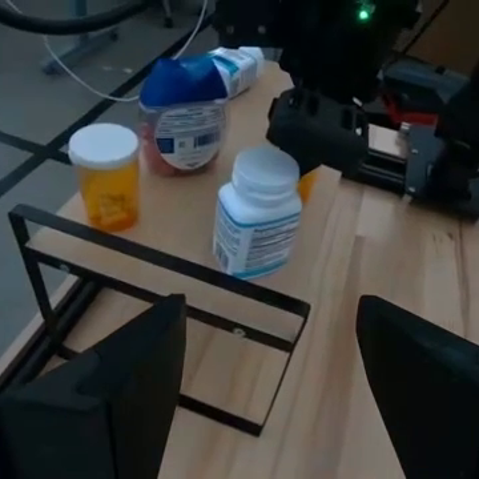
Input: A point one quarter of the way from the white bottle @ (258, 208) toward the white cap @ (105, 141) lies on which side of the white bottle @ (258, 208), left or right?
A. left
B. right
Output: A
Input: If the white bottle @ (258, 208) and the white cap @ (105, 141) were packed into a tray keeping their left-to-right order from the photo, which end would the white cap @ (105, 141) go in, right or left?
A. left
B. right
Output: A
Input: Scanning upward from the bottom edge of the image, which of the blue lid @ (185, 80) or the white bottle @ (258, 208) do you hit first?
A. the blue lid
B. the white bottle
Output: B
